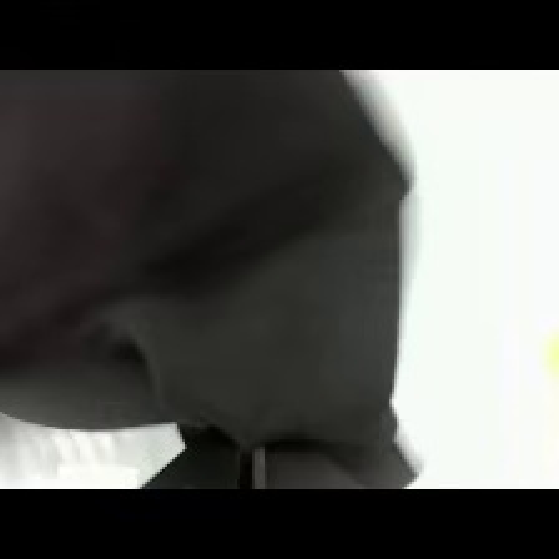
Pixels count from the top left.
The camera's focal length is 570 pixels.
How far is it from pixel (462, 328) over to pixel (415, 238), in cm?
Roughly 5.6 centimeters
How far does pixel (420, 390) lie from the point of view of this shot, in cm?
Roughly 32.7 centimeters
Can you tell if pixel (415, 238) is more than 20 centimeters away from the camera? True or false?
True
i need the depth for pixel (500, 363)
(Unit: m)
Roughly 0.309 meters
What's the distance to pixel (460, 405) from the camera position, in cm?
Roughly 32.2 centimeters
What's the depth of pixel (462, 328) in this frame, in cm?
Roughly 30.9 centimeters
